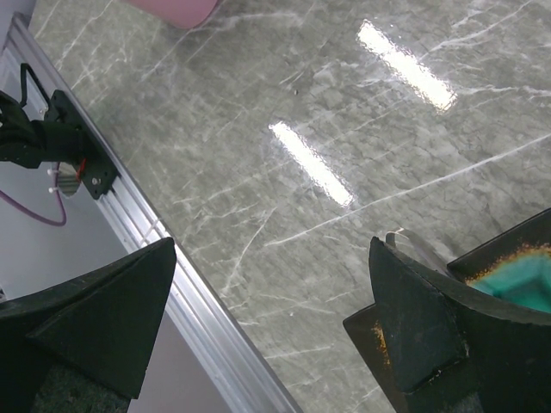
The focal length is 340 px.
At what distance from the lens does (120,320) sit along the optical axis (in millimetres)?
100

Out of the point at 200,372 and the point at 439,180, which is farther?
the point at 200,372

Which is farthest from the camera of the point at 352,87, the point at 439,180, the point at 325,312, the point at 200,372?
the point at 200,372

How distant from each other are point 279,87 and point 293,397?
0.358 m

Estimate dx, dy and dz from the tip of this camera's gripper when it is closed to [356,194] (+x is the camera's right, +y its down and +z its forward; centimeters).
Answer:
(8.0, -2.8, 18.7)

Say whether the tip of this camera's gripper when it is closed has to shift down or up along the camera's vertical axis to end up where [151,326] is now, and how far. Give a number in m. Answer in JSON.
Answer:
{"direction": "down", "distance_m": 0.026}

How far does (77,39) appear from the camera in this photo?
53.8 centimetres

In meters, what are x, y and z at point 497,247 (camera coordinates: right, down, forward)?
(0.169, 0.033, 0.262)

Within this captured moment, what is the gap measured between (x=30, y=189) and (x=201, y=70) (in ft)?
1.547

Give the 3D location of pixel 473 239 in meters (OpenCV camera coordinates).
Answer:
(0.166, 0.030, 0.290)

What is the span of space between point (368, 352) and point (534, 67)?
280mm

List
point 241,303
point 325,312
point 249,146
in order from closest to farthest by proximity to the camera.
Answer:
point 325,312 < point 249,146 < point 241,303

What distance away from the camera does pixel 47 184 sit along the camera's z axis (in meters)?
0.617

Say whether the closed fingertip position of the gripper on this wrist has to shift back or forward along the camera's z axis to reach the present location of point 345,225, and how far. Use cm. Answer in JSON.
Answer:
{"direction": "forward", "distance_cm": 19.6}

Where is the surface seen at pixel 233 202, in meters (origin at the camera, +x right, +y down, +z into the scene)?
(-0.059, -0.003, 0.413)

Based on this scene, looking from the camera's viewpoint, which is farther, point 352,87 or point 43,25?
point 43,25

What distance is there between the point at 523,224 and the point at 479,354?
23.6 centimetres

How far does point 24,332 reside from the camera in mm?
64

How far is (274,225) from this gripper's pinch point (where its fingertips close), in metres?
0.238

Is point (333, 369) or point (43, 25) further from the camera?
point (43, 25)

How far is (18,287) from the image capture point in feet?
2.339

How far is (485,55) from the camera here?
0.273 meters

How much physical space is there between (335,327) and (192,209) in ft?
0.761

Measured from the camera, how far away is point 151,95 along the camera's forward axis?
1.526 ft

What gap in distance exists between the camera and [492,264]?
0.268 metres

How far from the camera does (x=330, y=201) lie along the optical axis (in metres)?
0.351

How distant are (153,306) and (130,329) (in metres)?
0.018
